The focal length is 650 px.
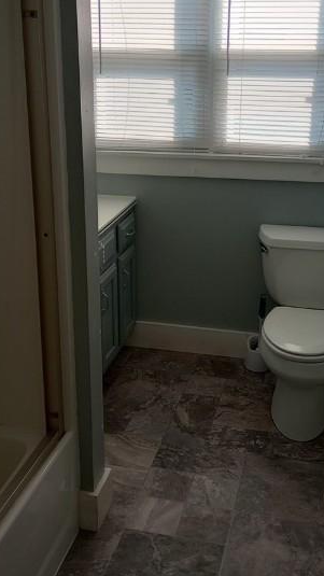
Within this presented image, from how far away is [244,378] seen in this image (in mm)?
3216

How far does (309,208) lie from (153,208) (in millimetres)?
777

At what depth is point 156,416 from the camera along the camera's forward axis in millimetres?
2907

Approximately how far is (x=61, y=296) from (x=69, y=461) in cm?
55

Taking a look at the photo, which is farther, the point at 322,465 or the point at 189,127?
the point at 189,127

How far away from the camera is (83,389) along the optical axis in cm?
208

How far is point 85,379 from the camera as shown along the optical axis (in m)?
2.07

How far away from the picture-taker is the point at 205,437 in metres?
2.76

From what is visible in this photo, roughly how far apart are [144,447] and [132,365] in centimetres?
70

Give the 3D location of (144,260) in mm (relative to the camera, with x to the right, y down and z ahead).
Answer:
(-90, -147, 3393)

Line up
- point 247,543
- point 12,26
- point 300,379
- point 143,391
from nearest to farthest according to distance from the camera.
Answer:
1. point 12,26
2. point 247,543
3. point 300,379
4. point 143,391

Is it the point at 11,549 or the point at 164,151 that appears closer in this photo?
the point at 11,549

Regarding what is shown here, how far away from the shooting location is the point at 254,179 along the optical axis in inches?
122

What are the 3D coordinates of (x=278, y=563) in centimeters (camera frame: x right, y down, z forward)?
(37, 88, 211)

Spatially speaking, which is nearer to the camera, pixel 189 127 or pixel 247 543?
pixel 247 543

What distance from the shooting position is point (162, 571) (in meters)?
2.08

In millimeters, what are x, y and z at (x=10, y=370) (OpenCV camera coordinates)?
(-470, 256, 2023)

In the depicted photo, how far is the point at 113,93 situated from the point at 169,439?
168cm

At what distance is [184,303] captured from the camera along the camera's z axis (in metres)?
3.43

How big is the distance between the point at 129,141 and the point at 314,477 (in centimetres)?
180

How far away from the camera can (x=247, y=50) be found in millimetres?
2930

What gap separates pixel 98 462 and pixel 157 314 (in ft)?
4.43

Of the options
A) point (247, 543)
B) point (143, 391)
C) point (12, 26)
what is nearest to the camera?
point (12, 26)
